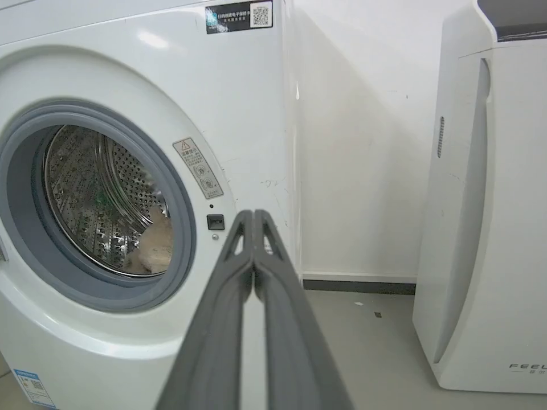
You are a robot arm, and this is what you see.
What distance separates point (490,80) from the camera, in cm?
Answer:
41.7 cm
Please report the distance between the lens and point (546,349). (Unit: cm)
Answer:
54.6 cm
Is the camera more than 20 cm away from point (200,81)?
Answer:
yep
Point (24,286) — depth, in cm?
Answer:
46.7 cm
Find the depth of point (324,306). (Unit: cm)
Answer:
91.2 cm
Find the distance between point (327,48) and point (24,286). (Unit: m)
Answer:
0.862 m
